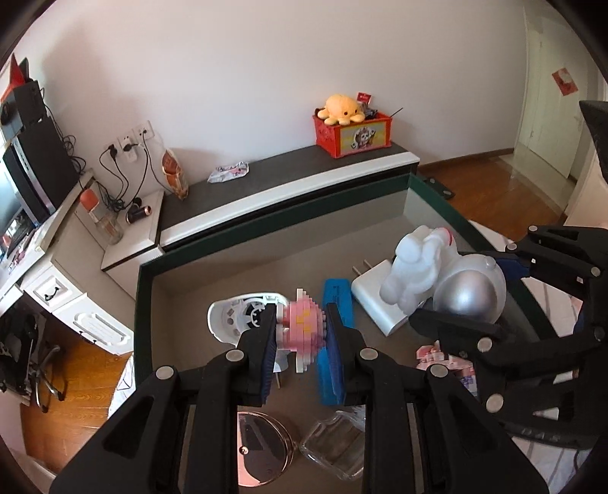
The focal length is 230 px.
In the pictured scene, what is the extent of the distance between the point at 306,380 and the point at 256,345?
93 mm

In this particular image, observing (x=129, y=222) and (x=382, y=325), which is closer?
(x=382, y=325)

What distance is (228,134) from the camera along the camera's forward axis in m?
0.944

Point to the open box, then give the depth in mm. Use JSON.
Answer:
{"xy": [437, 201], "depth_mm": 191}

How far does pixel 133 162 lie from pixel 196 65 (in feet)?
1.687

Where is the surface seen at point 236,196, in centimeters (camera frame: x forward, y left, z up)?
(88.5, 24.3, 21.1)

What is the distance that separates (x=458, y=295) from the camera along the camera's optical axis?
9.4 centimetres

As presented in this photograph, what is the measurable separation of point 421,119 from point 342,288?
156.8cm

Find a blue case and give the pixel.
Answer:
(340,300)

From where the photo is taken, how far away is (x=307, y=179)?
2.945 feet

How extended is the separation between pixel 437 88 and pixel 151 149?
171.1 cm

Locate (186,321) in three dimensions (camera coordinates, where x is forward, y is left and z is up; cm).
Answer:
(19.5, 10.6, -6.7)

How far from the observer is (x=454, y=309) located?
95 mm

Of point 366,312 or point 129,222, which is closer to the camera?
point 366,312

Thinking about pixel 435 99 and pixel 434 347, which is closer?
pixel 434 347

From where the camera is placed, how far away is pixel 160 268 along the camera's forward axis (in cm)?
18.4

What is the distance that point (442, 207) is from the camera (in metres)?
0.187

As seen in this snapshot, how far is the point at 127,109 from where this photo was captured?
0.656 metres

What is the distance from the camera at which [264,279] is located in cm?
21.7
